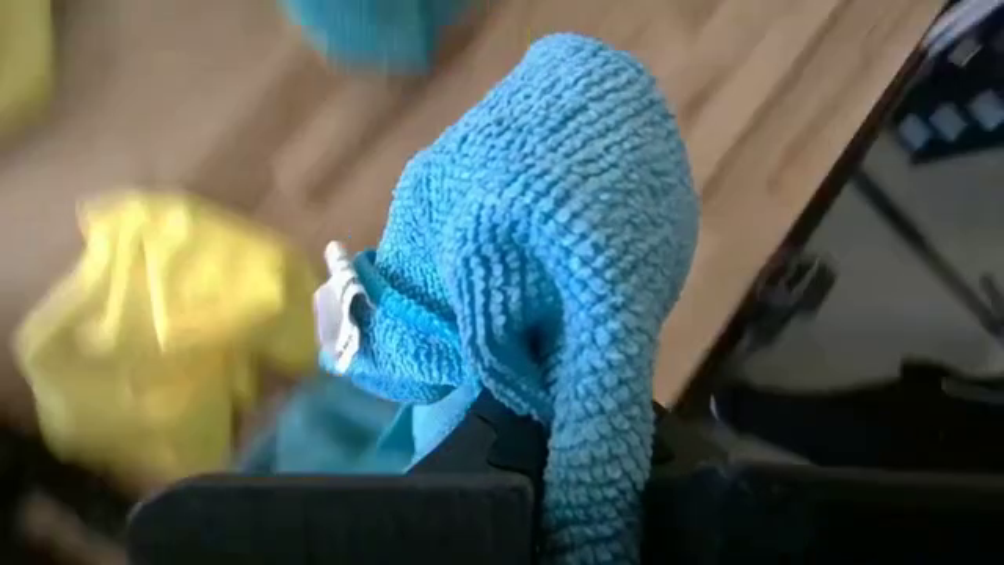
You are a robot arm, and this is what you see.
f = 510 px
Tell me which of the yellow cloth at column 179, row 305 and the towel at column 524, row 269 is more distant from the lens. the yellow cloth
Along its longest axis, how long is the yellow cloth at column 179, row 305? 18.3 cm
